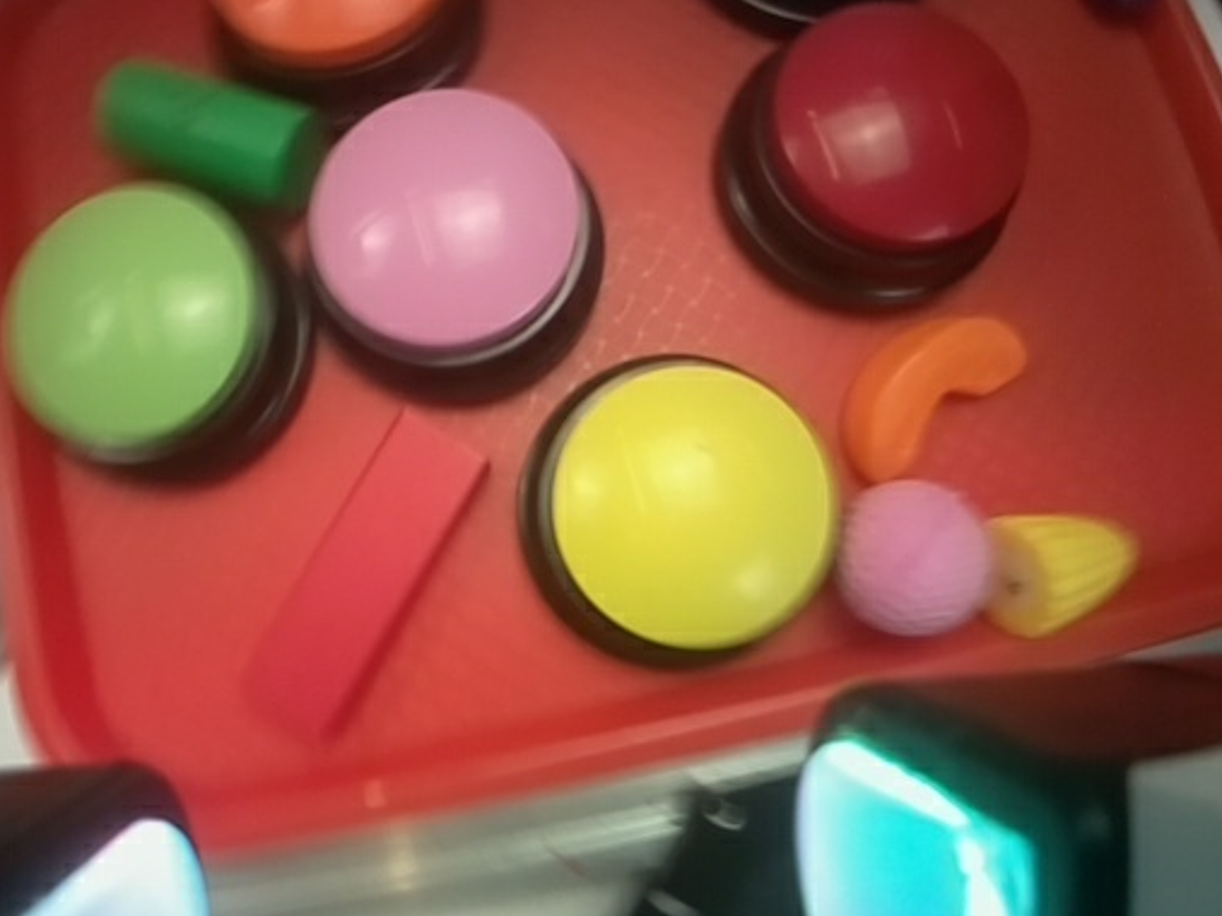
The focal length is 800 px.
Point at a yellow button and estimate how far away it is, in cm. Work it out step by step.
Pixel: (661, 437)
Opposite edges: (586, 399), (797, 610)
Apparent span = √((797 - 586)² + (610 - 399)²) = 298 px
Physical span ≈ 8.3 cm
Depth = focal length · physical span / apparent span = 800 · 8.3 / 298 = 22.3 cm
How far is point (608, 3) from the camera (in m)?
0.27
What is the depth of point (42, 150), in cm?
27.3
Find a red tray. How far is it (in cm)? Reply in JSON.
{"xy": [1160, 408], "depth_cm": 25.1}
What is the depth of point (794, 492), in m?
0.21
